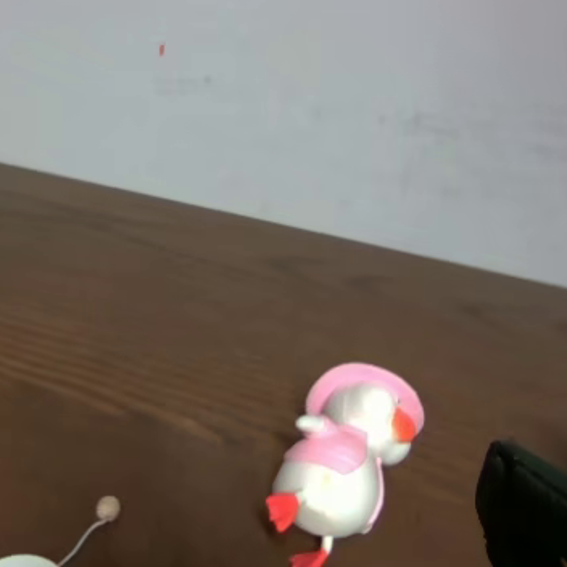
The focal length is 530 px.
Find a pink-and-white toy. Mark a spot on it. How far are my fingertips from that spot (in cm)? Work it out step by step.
Where the fingertips would meet: pixel (216, 470), depth ≈ 9.5 cm
Pink-and-white toy: pixel (363, 421), depth ≈ 29.0 cm
Ahead = object depth - fingertip depth = 29.0 - 9.5 = 19.5 cm
Right of the fingertips ≈ 8.0 cm
Down from the fingertips ≈ 4.2 cm
Straight-line distance = √(ahead² + right² + down²) = √(19.5² + 8.0² + 4.2²) = 21.5 cm
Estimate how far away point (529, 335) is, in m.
0.49
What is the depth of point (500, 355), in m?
0.46
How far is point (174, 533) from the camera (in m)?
0.27
